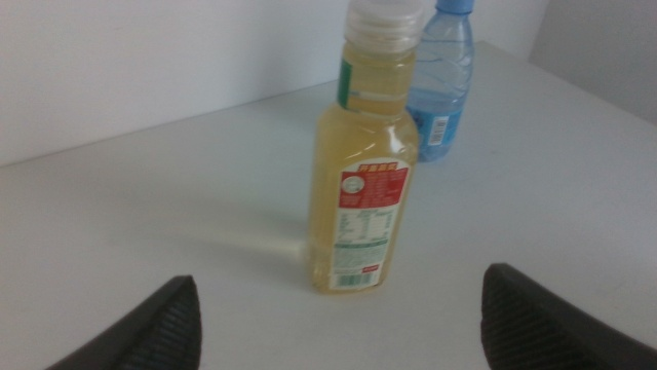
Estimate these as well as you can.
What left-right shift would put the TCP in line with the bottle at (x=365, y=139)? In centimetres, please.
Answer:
1.7 to the right
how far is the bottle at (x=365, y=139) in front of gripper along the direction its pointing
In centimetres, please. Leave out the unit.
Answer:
14.8
